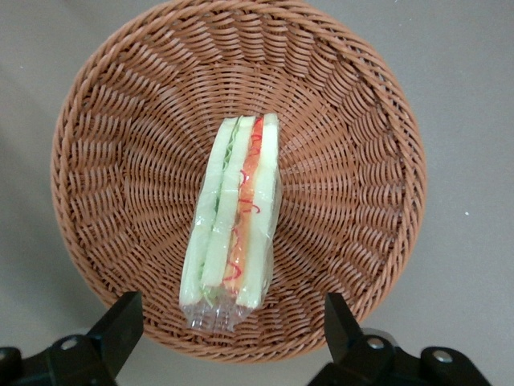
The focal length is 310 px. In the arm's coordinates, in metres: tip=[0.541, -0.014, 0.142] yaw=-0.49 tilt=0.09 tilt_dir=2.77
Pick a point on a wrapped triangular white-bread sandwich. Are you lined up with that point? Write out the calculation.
Wrapped triangular white-bread sandwich: pixel (234, 218)
Going straight down, the gripper lands at: (240, 282)
Gap right in the picture ≈ -0.006 m
Gap up in the picture ≈ 0.032 m
Picture right, in the arm's axes = (cos(yaw), sin(yaw)) = (cos(-0.49), sin(-0.49)) = (0.882, -0.471)
Picture up, in the arm's axes = (-sin(yaw), cos(yaw)) = (0.471, 0.882)
Move = gap right * picture right + gap up * picture up = -0.006 * (0.882, -0.471) + 0.032 * (0.471, 0.882) = (0.010, 0.031) m
Goal = tip + move = (0.541, -0.014) + (0.010, 0.031) = (0.551, 0.017) m
Distance to move = sqrt(0.010^2 + 0.031^2) = 0.033 m
Lined up (within 0.02 m)? 0.033 >= 0.02, so no
